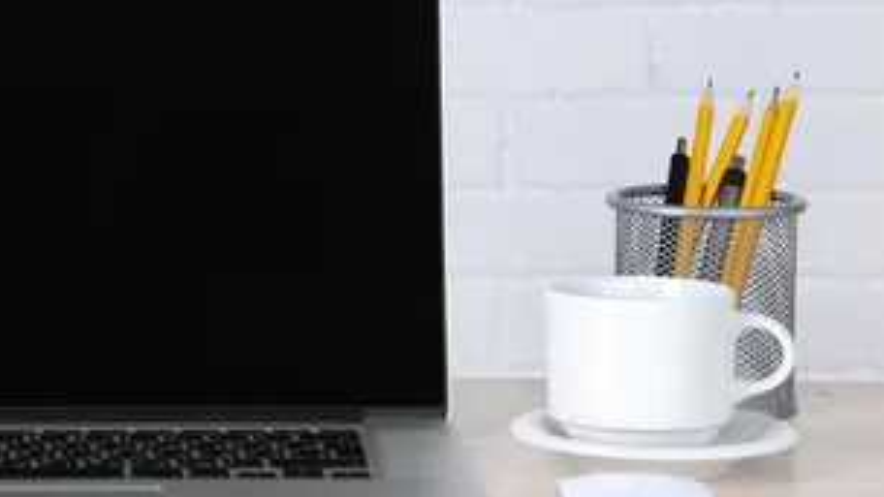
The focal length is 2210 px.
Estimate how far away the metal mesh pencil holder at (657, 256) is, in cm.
135.2
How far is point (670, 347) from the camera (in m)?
1.204
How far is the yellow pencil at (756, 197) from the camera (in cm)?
136.4
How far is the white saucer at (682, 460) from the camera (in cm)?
122.0
